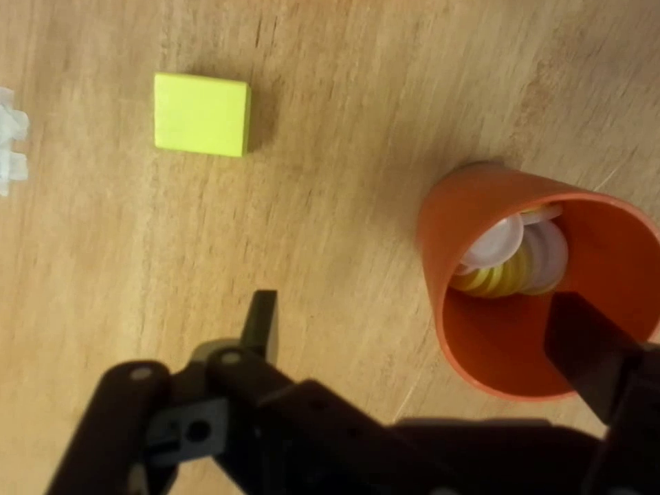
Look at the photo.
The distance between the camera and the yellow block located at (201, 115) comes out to 191 millimeters.
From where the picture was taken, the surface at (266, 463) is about 97 millimeters away.
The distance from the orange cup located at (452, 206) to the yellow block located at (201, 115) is 101 millimeters.
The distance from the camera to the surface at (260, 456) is 99 millimeters.
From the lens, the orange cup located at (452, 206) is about 192 millimeters away.
